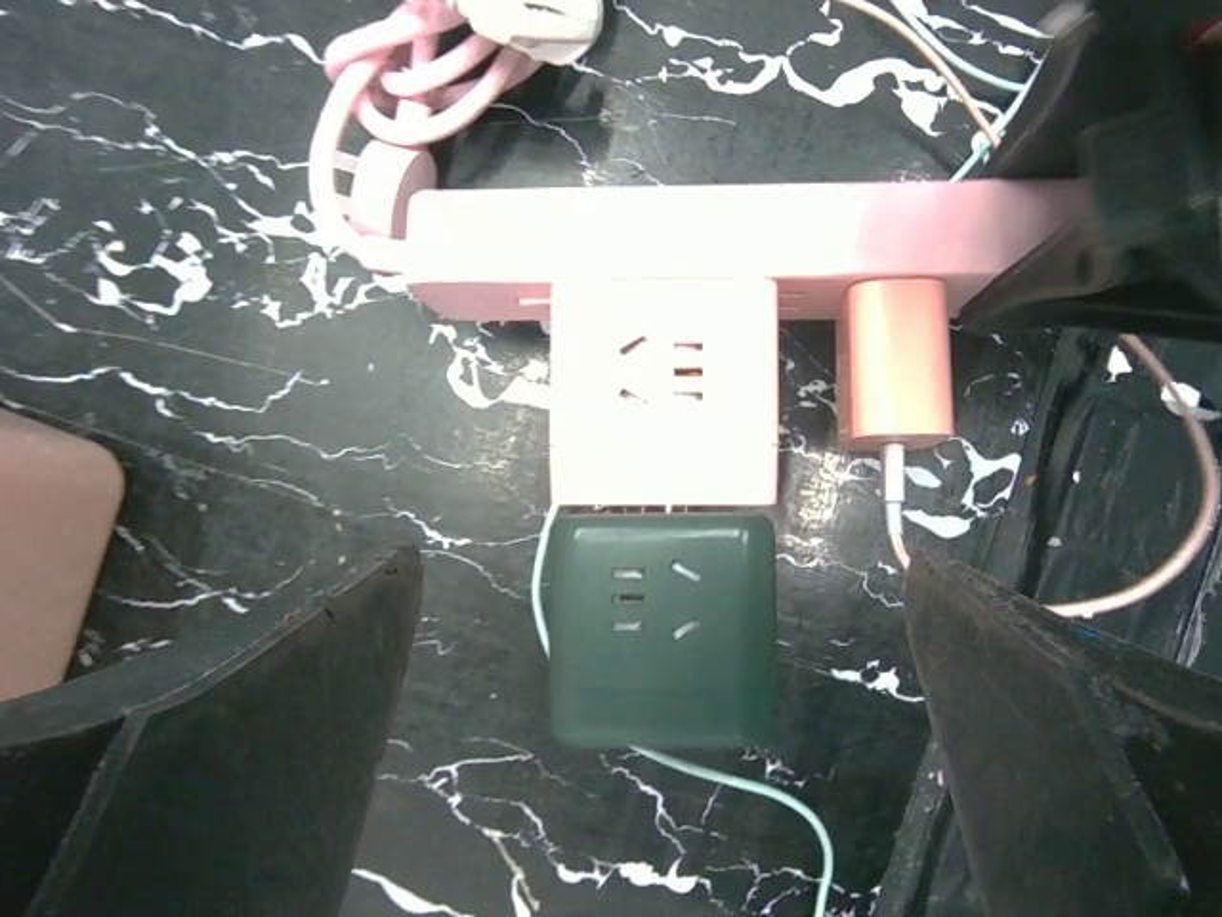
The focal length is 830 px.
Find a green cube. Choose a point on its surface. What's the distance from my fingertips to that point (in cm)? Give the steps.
Where the fingertips would meet: pixel (659, 564), depth ≈ 14.9 cm
Green cube: pixel (661, 577), depth ≈ 21.7 cm
Forward = object depth - fingertip depth = 21.7 - 14.9 = 6.8 cm
Right of the fingertips ≈ 0.0 cm
Down from the fingertips ≈ 1.1 cm
Total distance = sqrt(forward^2 + right^2 + down^2) = sqrt(6.8^2 + 0.0^2 + 1.1^2) = 6.9 cm
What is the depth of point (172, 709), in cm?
7.7
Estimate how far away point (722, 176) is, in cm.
30.9
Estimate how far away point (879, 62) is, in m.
0.311
